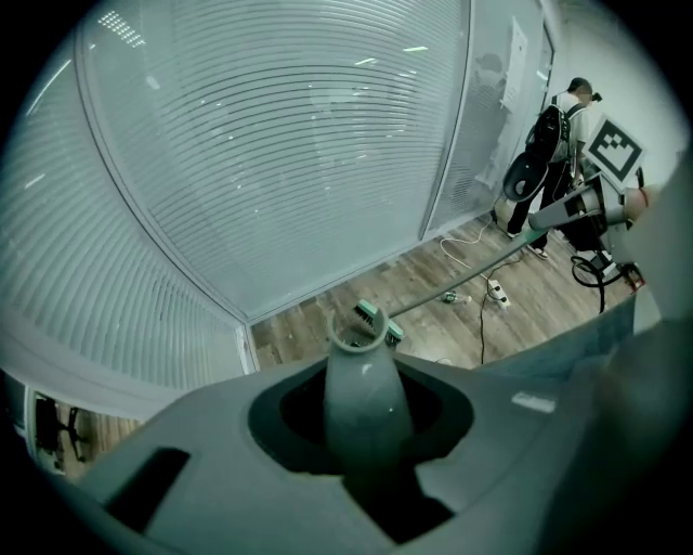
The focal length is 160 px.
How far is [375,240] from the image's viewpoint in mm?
903

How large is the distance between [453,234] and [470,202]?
341mm

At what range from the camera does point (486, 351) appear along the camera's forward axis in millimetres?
664

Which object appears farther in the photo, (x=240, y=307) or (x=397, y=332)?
(x=240, y=307)

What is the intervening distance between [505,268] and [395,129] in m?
1.252

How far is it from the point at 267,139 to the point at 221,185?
0.606 ft

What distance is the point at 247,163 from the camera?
0.358 metres

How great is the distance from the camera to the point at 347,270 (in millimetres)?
952

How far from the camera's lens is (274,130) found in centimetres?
33.3

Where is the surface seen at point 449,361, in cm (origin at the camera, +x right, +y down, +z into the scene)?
(46.4, 41.0, 65.8)

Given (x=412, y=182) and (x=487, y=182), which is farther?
(x=487, y=182)

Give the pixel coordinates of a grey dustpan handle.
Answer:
[363, 402]

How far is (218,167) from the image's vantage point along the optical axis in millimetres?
320

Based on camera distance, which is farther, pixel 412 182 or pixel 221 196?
pixel 412 182

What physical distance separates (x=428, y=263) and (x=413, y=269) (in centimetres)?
13.0

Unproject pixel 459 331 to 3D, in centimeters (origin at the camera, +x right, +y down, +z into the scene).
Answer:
(56.4, 29.4, 74.8)

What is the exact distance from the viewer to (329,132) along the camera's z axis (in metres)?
0.407

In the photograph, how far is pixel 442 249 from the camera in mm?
1123
